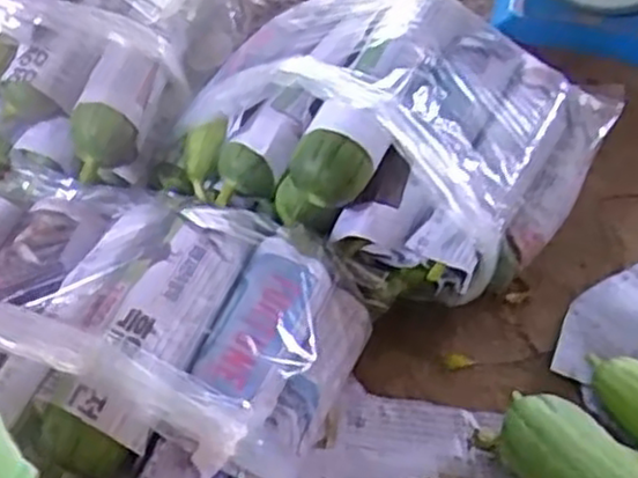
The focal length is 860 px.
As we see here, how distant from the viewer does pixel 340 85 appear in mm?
589

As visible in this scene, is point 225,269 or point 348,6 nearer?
point 225,269

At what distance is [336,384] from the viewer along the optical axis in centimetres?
61.0

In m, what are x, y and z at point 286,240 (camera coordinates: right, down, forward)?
(-0.023, 0.001, 0.593)

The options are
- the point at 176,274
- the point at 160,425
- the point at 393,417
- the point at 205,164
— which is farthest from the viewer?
the point at 205,164

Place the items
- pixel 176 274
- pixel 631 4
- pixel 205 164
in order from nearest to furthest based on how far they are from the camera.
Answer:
pixel 176 274 < pixel 205 164 < pixel 631 4

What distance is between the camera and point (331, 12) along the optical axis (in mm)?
741

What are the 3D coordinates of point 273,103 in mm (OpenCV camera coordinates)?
(-35, -105, 665)

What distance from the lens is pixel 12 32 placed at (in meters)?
0.70

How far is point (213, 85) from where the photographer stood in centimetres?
71.1

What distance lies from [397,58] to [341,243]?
15.0 centimetres

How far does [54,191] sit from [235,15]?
272 mm

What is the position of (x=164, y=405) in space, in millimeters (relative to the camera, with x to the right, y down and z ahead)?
(-89, 96, 494)

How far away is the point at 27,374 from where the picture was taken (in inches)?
20.95

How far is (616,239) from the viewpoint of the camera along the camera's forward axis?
0.77 meters

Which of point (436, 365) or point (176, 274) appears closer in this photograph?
point (176, 274)

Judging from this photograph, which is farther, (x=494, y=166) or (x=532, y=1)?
(x=532, y=1)

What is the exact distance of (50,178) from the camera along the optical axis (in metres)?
0.72

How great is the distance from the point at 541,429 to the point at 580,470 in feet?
0.12

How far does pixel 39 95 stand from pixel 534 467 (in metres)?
0.50

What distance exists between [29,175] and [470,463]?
1.419 feet

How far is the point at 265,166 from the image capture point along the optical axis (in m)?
0.65

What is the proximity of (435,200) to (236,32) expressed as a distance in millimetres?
349
